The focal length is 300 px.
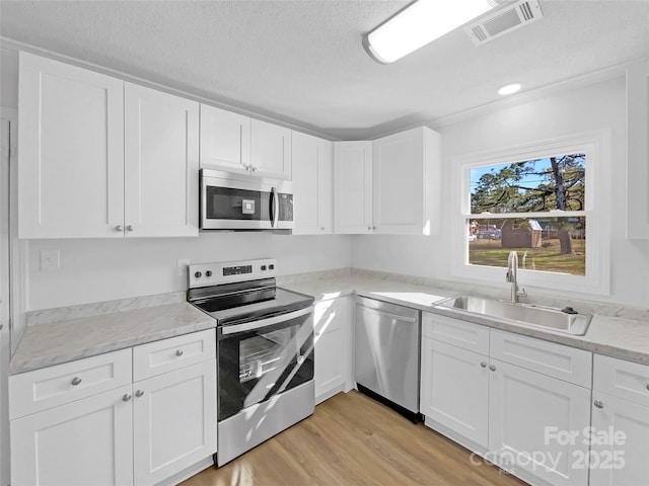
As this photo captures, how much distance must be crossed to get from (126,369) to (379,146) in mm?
2484

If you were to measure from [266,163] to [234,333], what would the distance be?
1268 mm

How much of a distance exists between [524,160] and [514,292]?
1.01m

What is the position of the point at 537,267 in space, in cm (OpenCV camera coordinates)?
(160, 19, 223)

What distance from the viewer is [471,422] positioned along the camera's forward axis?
6.34 feet

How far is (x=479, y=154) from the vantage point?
8.05ft

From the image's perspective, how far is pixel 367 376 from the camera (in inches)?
100

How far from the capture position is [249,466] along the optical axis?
184 cm

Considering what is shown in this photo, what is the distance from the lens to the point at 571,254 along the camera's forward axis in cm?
208

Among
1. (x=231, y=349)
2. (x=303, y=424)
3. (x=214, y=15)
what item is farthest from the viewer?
(x=303, y=424)

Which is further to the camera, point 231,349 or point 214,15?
point 231,349

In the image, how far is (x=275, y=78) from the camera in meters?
1.92

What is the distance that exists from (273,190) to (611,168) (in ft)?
7.33

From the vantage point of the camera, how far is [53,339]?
4.81ft

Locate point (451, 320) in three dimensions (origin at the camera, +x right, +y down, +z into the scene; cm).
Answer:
(86, 52, 200)

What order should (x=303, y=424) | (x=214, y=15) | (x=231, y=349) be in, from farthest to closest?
(x=303, y=424), (x=231, y=349), (x=214, y=15)

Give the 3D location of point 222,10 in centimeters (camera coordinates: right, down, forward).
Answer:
(-45, -104, 132)

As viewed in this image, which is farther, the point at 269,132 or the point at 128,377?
the point at 269,132

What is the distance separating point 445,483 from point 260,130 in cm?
260

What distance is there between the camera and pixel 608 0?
4.10 feet

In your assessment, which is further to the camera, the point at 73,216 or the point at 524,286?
the point at 524,286

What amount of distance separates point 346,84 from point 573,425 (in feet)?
7.70

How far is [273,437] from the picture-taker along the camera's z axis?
2.07 meters
